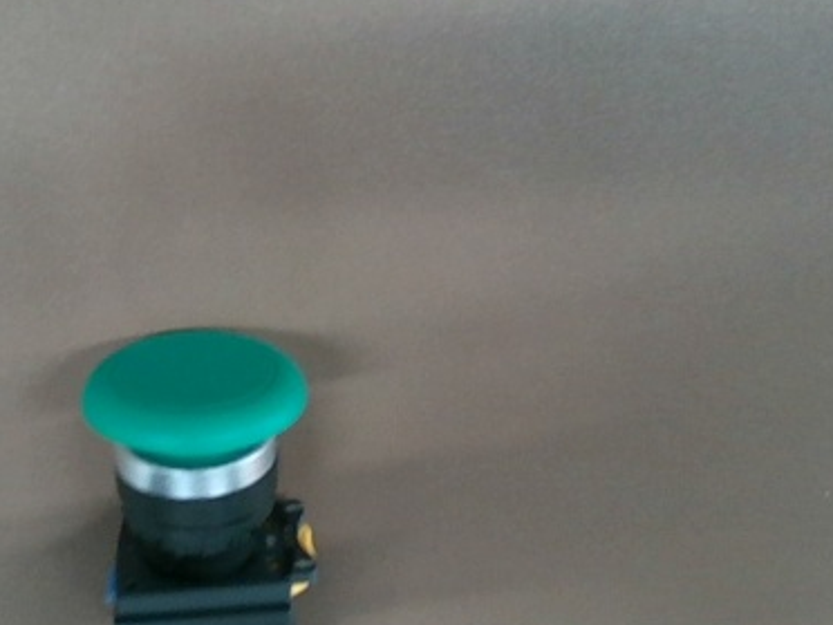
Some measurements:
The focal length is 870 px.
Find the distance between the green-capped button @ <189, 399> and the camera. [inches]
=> About 5.8 in.
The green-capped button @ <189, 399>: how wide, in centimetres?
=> About 3.8 cm.
